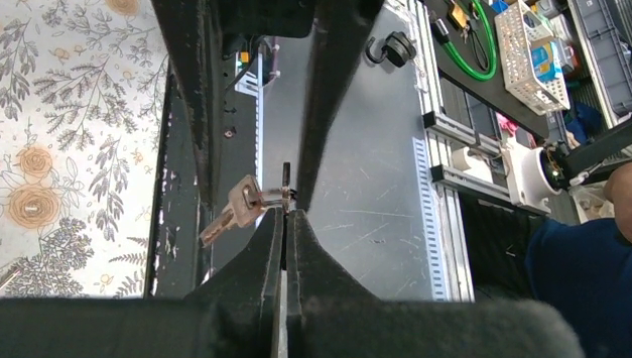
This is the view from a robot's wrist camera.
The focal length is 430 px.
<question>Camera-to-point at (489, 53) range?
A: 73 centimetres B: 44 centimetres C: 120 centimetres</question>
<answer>C: 120 centimetres</answer>
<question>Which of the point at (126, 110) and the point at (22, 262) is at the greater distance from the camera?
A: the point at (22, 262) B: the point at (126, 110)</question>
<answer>B: the point at (126, 110)</answer>
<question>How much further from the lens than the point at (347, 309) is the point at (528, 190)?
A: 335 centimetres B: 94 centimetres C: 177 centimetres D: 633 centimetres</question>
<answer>B: 94 centimetres</answer>
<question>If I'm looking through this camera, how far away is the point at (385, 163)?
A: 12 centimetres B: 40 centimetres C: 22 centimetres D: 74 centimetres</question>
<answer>D: 74 centimetres</answer>
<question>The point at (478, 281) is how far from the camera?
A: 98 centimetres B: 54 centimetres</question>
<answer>A: 98 centimetres</answer>
